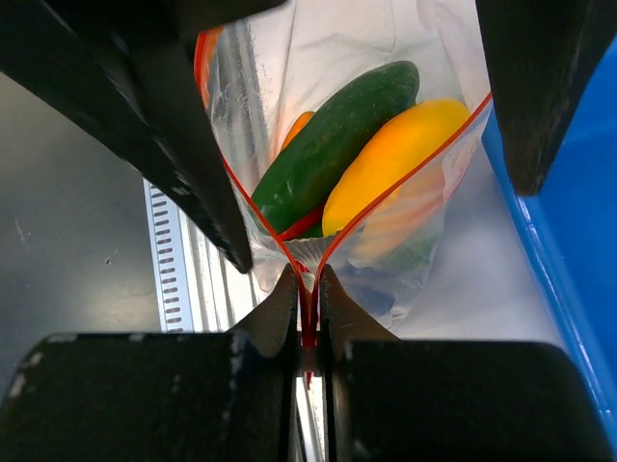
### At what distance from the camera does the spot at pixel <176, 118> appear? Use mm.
102 mm

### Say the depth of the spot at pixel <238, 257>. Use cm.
14.4 cm

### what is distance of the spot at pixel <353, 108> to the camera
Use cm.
23.9 cm

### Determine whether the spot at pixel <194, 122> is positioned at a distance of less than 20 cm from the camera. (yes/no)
yes

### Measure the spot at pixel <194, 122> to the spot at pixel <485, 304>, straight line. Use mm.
320 mm

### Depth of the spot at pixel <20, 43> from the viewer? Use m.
0.079 m

